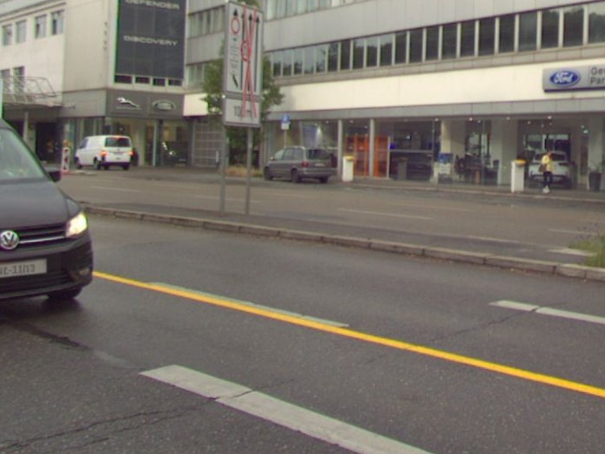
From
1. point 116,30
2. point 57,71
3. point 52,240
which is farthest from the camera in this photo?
point 57,71

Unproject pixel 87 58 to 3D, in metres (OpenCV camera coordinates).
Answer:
(-14.83, -11.54, 63.41)

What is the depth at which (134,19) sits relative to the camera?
6131 centimetres

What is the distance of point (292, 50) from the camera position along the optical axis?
164 feet

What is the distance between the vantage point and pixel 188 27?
63276 mm

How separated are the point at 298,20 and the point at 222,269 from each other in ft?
135

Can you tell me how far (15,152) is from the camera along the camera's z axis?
8955 millimetres

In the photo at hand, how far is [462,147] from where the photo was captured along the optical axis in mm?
44218

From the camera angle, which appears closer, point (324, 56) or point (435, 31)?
point (435, 31)

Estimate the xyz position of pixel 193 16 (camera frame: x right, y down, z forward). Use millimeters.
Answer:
(-7531, -14439, 62080)

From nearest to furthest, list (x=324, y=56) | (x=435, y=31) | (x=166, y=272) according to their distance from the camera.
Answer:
(x=166, y=272), (x=435, y=31), (x=324, y=56)

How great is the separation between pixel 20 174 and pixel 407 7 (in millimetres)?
33929

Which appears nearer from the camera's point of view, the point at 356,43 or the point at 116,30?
the point at 356,43

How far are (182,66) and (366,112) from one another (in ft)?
76.3

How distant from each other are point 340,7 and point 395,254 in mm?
36836

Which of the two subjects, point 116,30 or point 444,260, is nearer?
point 444,260

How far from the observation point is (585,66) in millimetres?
31060

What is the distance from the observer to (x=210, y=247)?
41.0 ft

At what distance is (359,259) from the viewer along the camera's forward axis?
11.0 meters

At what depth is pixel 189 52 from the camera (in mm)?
63023

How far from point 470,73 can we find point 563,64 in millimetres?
5518

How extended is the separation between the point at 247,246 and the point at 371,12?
108ft

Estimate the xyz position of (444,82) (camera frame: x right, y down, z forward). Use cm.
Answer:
(635, -627, 3828)
